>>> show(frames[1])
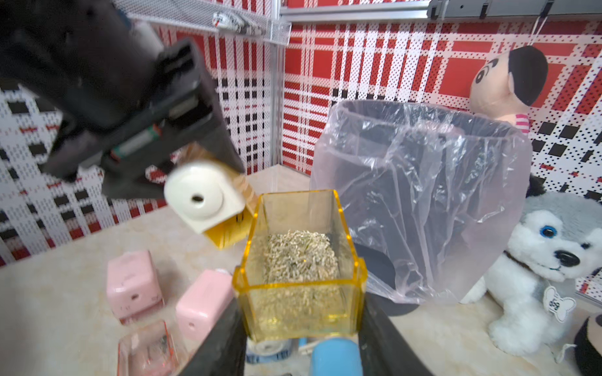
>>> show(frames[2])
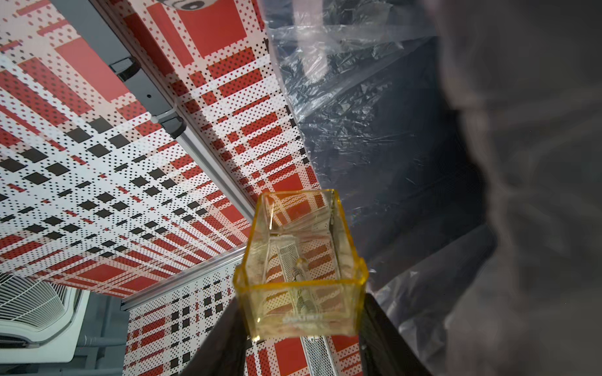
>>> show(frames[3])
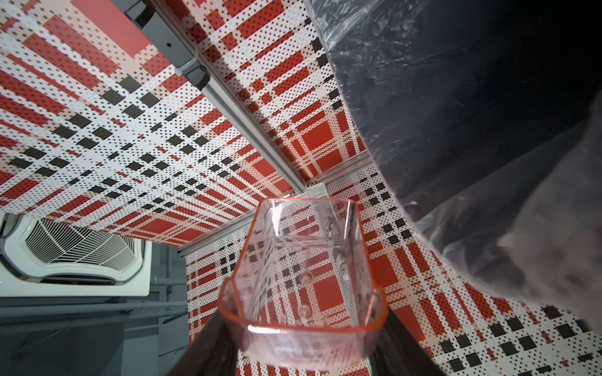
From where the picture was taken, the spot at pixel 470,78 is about 18.1cm away.
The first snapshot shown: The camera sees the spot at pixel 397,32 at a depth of 52.6cm.
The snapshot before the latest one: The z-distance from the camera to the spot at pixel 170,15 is 27.6cm.
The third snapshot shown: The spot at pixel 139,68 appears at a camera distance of 31.2cm.
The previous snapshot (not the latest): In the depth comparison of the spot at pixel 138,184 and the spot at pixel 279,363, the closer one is the spot at pixel 138,184.
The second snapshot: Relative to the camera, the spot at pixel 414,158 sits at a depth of 21.8cm.
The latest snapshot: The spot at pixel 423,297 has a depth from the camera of 51.3cm.
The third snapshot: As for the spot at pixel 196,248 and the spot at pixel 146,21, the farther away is the spot at pixel 196,248.
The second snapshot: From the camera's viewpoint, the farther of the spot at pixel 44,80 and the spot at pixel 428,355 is the spot at pixel 44,80.
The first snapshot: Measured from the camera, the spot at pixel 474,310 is 39.1cm away.
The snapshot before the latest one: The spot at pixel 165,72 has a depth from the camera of 31.1cm.
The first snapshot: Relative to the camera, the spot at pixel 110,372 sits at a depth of 27.1cm.
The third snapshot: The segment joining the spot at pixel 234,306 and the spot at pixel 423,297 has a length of 56.3cm.
